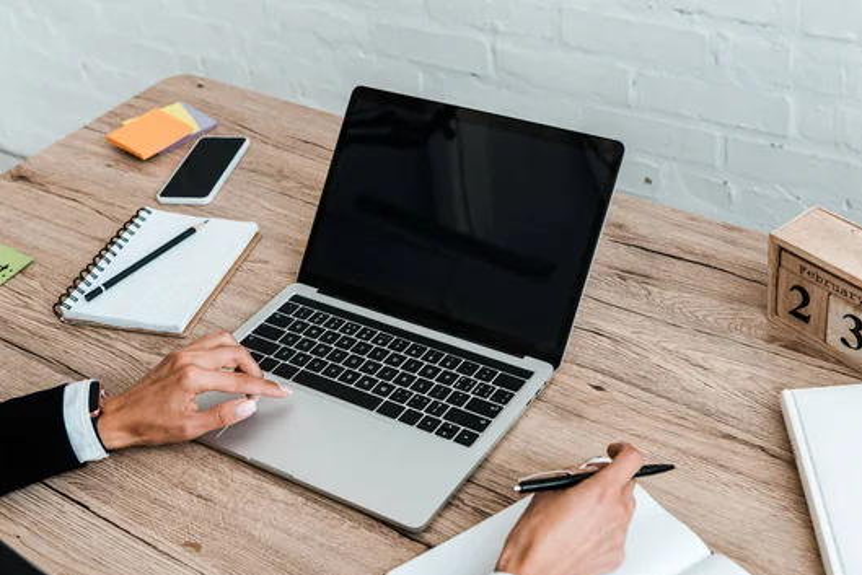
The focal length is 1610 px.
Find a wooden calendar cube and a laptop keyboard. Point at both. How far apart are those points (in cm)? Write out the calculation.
Wooden calendar cube: at (853, 292), depth ≈ 142.0 cm
Laptop keyboard: at (385, 370), depth ≈ 149.7 cm
Gap across the image ≈ 42.4 cm
Depth gap = 149.7 - 142.0 = 7.7 cm
Straight-line distance = √(gap across the image² + depth gap²) = √(42.4² + 7.7²) = 43.1 cm
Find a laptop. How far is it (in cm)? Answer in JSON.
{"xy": [424, 300], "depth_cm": 154.9}
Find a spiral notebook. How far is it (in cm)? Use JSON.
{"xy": [162, 277], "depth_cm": 166.1}
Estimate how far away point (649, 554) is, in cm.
130.9
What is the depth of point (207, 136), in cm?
192.8
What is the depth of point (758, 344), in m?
1.517
